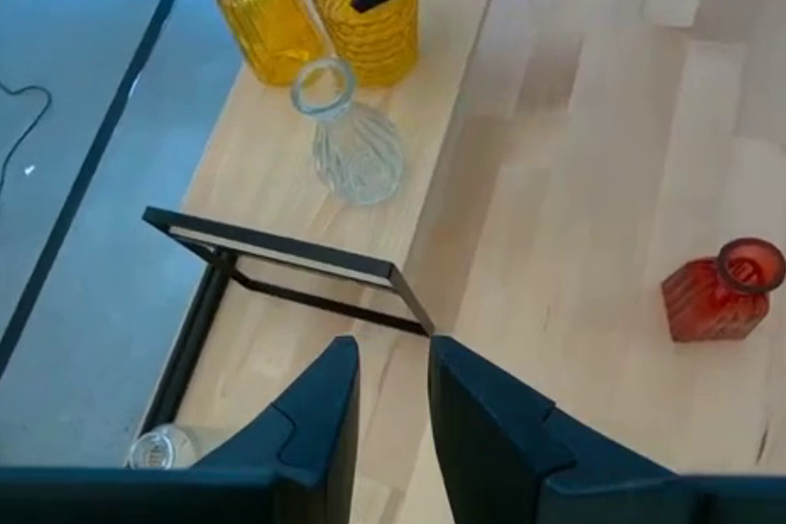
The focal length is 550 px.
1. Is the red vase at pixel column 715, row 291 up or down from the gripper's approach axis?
down
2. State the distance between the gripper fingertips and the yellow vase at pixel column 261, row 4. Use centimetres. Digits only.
34.3
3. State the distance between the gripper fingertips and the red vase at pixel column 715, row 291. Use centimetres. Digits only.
35.8
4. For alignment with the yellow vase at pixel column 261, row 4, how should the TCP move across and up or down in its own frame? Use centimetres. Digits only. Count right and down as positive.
[-6.6, -9.5]
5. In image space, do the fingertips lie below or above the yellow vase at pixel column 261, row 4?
below
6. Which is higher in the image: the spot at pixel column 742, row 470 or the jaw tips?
the jaw tips
